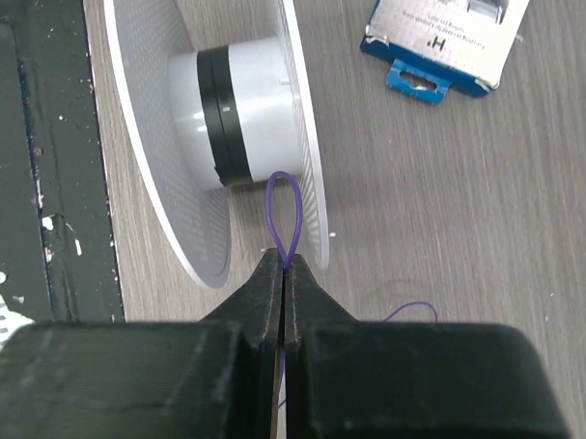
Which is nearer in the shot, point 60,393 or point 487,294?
point 60,393

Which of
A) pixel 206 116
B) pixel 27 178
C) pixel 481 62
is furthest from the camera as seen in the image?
pixel 27 178

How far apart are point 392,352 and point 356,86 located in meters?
0.33

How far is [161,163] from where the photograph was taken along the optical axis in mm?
154

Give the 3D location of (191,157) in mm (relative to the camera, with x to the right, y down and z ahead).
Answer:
(-52, -32, 192)

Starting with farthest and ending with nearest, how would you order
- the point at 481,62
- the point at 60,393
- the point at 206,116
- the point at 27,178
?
the point at 27,178 → the point at 481,62 → the point at 206,116 → the point at 60,393

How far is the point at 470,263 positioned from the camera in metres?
0.33

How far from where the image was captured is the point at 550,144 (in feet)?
1.09

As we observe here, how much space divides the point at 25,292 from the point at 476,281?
39.5 centimetres

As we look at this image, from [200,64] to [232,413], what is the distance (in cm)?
18.8

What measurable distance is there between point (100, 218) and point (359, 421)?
345 mm

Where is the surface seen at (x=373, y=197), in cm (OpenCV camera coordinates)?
(7.0, -1.9, 33.1)

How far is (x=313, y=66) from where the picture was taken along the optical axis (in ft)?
1.07

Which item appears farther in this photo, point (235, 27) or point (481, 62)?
point (235, 27)

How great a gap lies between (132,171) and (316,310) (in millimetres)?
287

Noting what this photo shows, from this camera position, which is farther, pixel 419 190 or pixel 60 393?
pixel 419 190

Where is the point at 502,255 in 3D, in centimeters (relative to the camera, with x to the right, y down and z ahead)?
(18.5, 3.2, 33.4)

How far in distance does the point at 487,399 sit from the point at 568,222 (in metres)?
0.38

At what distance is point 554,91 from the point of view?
13.02 inches

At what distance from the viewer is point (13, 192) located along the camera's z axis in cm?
32.3

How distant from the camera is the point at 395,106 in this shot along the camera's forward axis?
12.95 inches

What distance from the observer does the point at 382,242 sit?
0.33 metres

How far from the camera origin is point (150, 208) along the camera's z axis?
0.33 metres
